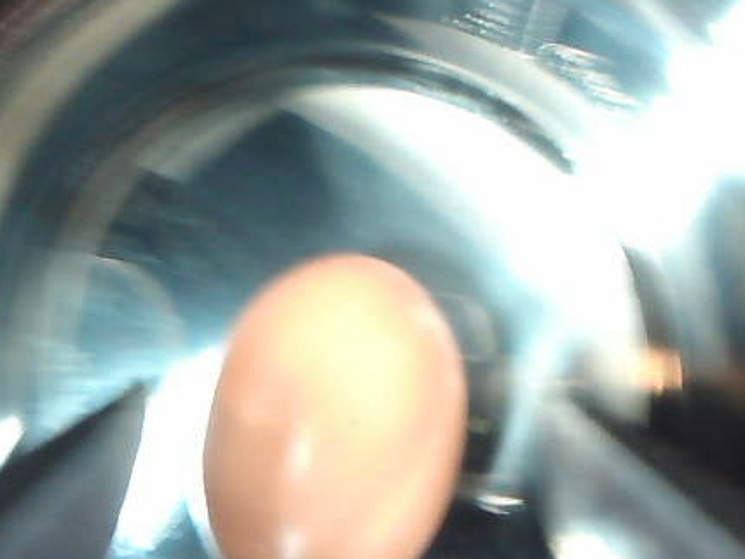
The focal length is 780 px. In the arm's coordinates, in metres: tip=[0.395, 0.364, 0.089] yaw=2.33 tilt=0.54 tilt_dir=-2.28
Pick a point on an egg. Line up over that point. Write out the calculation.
Egg: pixel (335, 434)
Spot straight below the gripper: (360, 395)
Offset right in the image ≈ -0.003 m
Offset up in the image ≈ -0.004 m
Image right, in the arm's axes = (cos(yaw), sin(yaw)) = (cos(2.33), sin(2.33)) = (-0.688, 0.725)
Image up, in the arm's axes = (-sin(yaw), cos(yaw)) = (-0.725, -0.688)
Move = offset right · image right + offset up · image up = -0.003 · (-0.688, 0.725) + (-0.004) · (-0.725, -0.688) = (0.005, 0.001) m
Target = tip + move = (0.395, 0.364) + (0.005, 0.001) = (0.400, 0.365) m
Distance to move = √(0.005² + 0.001²) = 0.005 m
Lined up already (within 0.02 m)? 0.005 < 0.02, so yes
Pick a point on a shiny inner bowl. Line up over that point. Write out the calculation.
Shiny inner bowl: pixel (103, 177)
Spot straight below the gripper: (360, 395)
Offset right in the image ≈ -0.060 m
Offset up in the image ≈ 0.047 m
Image right, in the arm's axes = (cos(yaw), sin(yaw)) = (cos(2.33), sin(2.33)) = (-0.688, 0.725)
Image up, in the arm's axes = (-sin(yaw), cos(yaw)) = (-0.725, -0.688)
Move = offset right · image right + offset up · image up = -0.060 · (-0.688, 0.725) + 0.047 · (-0.725, -0.688) = (0.007, -0.076) m
Target = tip + move = (0.395, 0.364) + (0.007, -0.076) = (0.402, 0.288) m
Distance to move = √(0.007² + (-0.076)²) = 0.076 m
Lined up already (within 0.02 m)? 0.076 ≥ 0.02, so no
